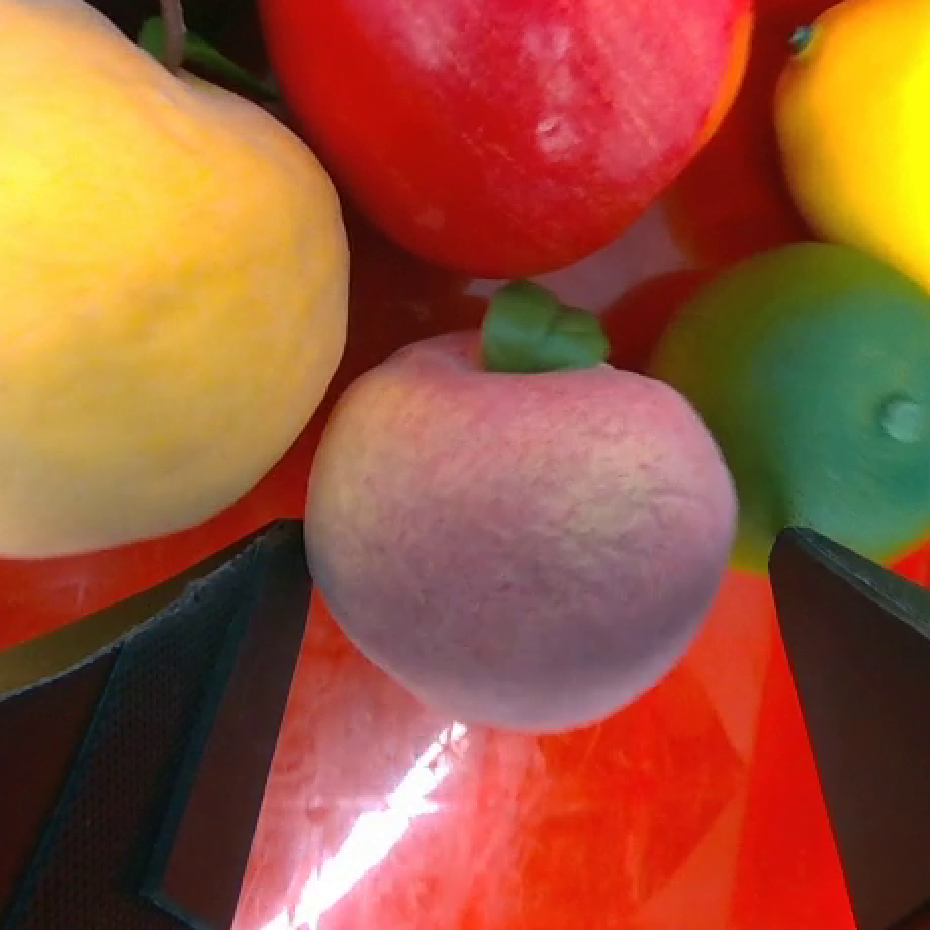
Between the green-orange fruit at [833, 383] and the peach, which would max() with key set to pixel x return, the green-orange fruit at [833, 383] or the peach?
the green-orange fruit
To move the view from the green-orange fruit at [833, 383] over to the peach, should the frame pan right or left?
left
